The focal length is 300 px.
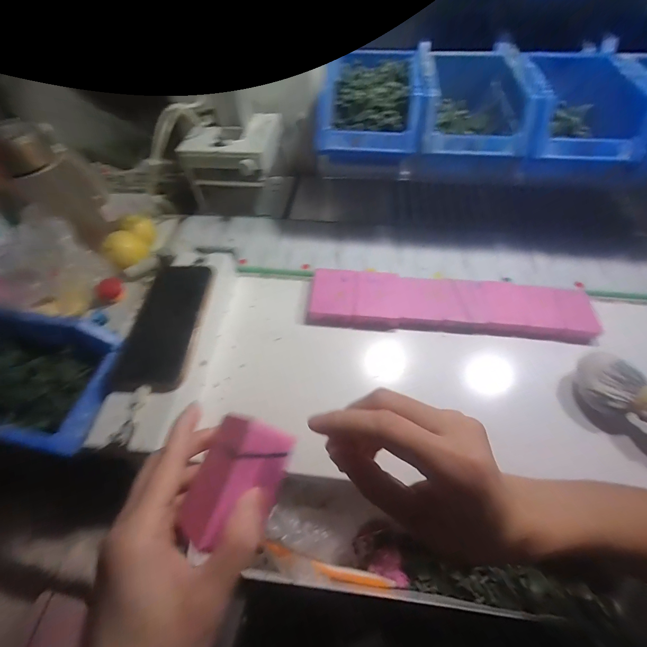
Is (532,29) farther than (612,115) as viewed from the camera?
Yes

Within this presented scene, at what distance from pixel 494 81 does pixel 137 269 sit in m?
0.571

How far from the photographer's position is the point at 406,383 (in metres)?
1.027

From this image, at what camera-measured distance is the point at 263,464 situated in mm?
176

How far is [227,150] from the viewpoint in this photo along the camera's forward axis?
0.441 meters

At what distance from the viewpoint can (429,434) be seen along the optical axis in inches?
5.73

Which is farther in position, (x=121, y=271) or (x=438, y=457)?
(x=121, y=271)

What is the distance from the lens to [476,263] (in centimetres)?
44.8

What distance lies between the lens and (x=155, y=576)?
13.6 centimetres

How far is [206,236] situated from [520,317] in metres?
0.456

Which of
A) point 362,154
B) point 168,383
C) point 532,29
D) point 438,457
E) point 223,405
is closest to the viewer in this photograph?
point 438,457

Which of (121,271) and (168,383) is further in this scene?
(121,271)

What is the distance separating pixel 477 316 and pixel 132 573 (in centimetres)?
38.9

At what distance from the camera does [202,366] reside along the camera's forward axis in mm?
358

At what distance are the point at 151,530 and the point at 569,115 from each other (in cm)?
61.7

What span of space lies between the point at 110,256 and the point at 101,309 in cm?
8.7

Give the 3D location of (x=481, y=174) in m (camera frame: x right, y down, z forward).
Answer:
(0.224, -0.211, 0.432)

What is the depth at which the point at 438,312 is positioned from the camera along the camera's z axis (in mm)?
386

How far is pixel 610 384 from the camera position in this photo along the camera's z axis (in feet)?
0.995

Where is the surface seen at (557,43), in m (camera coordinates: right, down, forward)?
(0.369, -0.440, 0.479)

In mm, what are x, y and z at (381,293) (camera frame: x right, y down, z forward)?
(77, -40, 405)

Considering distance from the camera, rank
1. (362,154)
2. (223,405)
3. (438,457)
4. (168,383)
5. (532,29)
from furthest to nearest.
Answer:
(532,29)
(362,154)
(223,405)
(168,383)
(438,457)

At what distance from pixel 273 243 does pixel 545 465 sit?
899 mm
